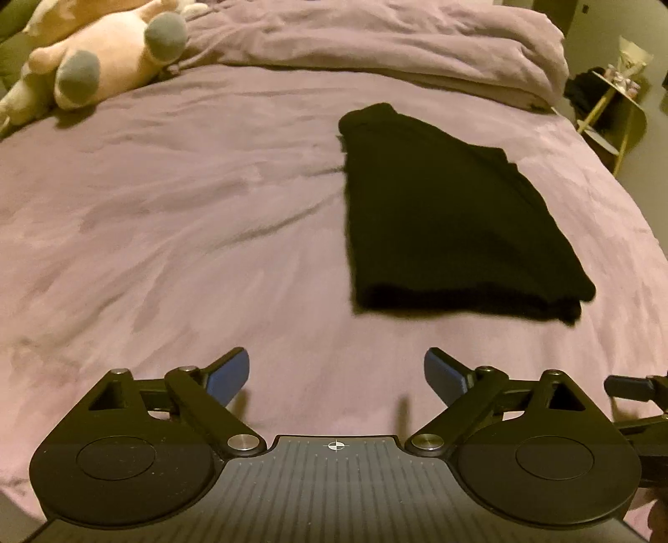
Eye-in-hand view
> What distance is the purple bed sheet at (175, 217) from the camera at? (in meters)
About 0.25 m
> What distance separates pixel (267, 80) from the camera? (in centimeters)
About 48 cm
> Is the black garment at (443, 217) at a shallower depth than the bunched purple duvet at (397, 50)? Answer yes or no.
Yes
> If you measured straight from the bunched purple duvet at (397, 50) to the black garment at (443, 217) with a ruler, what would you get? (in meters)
About 0.50 m
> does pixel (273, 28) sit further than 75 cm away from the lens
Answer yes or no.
No
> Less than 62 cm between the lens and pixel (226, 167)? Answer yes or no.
Yes
